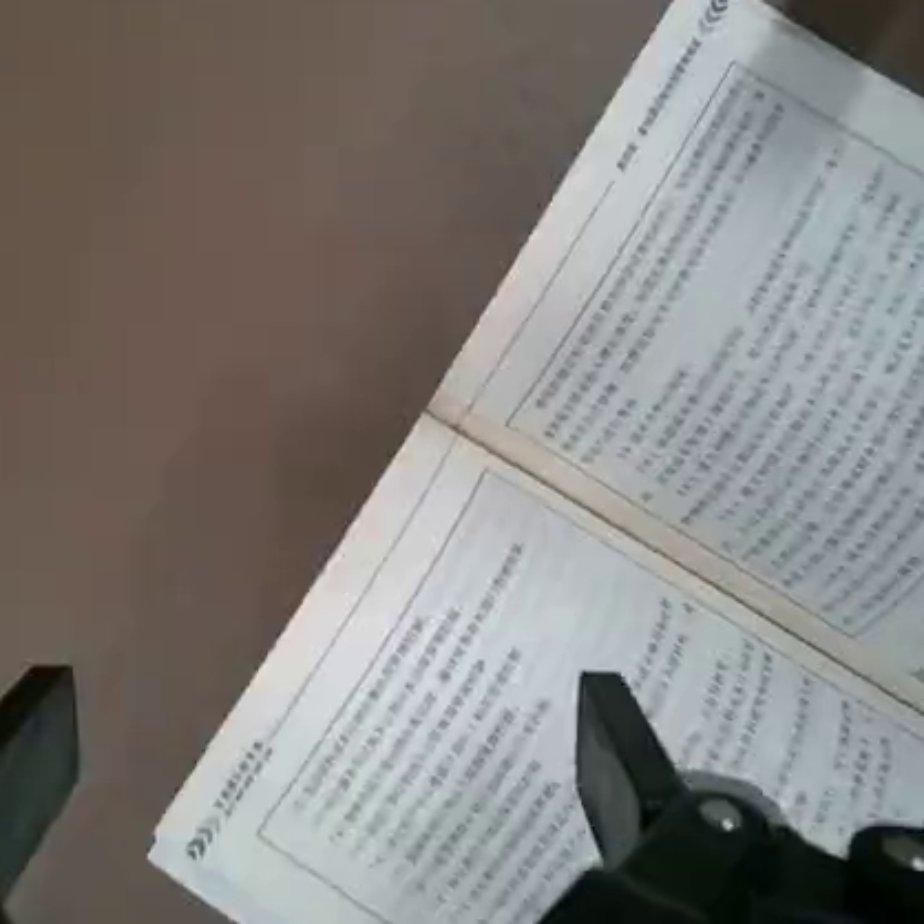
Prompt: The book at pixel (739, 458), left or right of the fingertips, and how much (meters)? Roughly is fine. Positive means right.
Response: 0.11

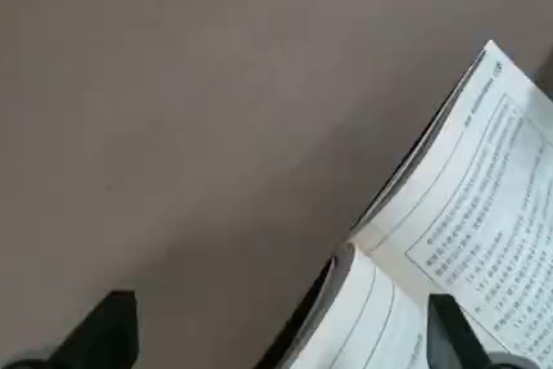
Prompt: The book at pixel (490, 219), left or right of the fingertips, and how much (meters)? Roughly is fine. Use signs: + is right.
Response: 0.10

